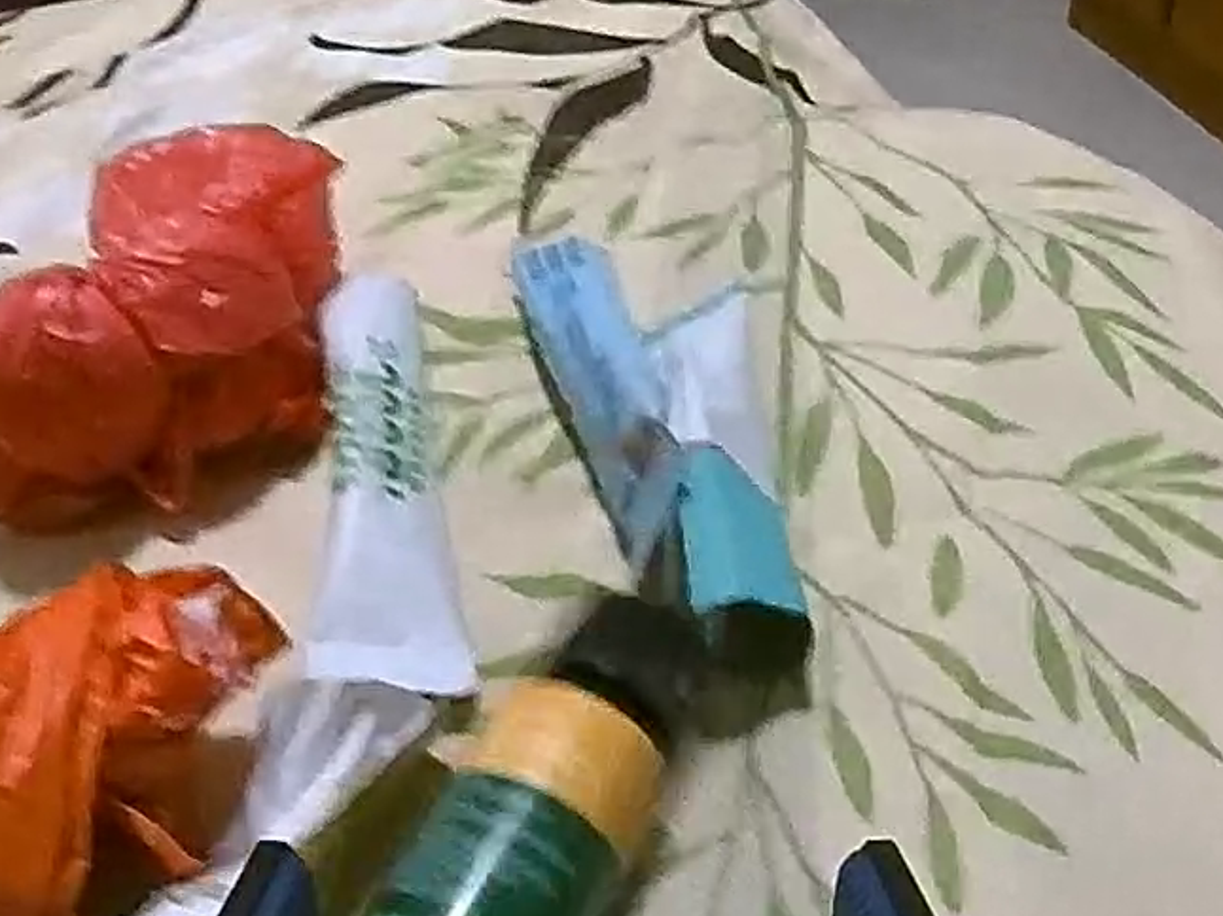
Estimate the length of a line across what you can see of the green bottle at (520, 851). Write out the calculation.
Actual size ~ 2.3 cm
Opposite edges: (434, 801), (612, 905)
Size in the image = sqrt((612 - 434)**2 + (905 - 801)**2) = 206 px
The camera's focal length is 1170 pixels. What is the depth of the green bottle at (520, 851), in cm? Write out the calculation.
Depth = focal length * actual size / size in the image = 1170 * 2.3 / 206 = 13.1 cm
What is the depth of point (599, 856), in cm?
12.8
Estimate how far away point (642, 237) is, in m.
0.241
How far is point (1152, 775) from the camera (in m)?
0.143
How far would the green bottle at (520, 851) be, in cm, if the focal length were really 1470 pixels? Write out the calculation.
Depth = focal length * actual size / size in the image = 1470 * 2.3 / 206 = 16.4 cm
